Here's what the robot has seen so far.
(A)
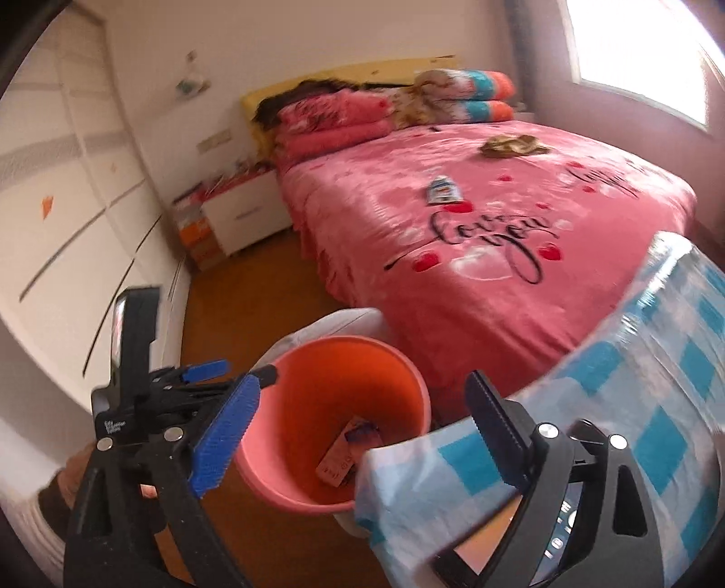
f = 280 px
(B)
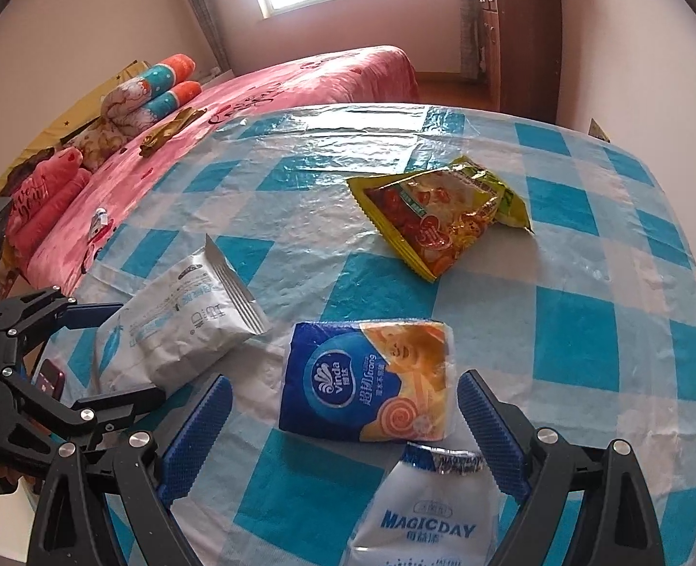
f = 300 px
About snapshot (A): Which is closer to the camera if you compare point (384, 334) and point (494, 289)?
point (494, 289)
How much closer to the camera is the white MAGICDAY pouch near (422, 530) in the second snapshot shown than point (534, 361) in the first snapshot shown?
207 millimetres
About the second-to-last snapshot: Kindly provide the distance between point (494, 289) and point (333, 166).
1023 millimetres
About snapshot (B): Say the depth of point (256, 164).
282 millimetres
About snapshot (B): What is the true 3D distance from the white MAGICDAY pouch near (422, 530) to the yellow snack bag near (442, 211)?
159 millimetres
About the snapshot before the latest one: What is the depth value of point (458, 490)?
132 millimetres
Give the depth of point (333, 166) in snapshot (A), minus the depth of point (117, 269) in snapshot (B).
913 millimetres
